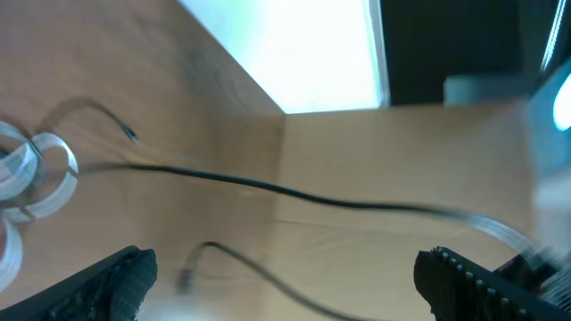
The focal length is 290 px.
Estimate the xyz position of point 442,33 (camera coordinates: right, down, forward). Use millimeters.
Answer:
(406, -333, 751)

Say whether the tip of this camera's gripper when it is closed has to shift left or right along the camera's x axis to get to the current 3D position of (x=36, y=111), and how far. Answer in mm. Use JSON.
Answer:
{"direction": "left", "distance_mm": 313}

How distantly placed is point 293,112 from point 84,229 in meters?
0.82

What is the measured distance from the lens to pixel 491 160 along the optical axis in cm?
83.6

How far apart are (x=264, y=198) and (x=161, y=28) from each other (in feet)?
1.97

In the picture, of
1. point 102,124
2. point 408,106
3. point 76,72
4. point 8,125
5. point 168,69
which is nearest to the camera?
point 8,125

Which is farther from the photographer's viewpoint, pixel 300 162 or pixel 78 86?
pixel 300 162

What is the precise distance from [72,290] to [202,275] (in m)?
0.68

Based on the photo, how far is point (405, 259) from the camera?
2.856ft

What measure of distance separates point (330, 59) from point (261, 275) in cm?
71.9

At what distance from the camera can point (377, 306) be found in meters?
0.87

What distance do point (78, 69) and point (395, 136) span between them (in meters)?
0.86

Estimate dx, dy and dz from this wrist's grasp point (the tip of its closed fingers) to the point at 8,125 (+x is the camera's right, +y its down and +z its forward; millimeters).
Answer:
(-323, -75, 238)

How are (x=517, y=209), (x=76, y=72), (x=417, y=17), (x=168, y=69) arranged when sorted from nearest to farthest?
(x=76, y=72) → (x=168, y=69) → (x=417, y=17) → (x=517, y=209)

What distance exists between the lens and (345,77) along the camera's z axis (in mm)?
834

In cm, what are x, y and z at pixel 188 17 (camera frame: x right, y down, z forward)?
(-21.0, -30.4, 61.0)

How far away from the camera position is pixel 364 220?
3.084 ft

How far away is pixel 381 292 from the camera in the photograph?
87.2 cm

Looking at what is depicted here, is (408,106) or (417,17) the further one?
(408,106)

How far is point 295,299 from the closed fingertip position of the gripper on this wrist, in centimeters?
96.7

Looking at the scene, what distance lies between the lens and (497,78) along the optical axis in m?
0.89

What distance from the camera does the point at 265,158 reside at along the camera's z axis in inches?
38.61

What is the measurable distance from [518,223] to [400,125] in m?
0.43

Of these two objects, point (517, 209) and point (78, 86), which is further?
point (517, 209)

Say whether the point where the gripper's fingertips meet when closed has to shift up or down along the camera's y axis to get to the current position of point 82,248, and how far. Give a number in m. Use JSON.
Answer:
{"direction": "down", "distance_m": 0.093}

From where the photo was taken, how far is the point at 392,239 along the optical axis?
2.943ft

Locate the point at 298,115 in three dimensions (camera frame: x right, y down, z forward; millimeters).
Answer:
(42, -174, 1115)
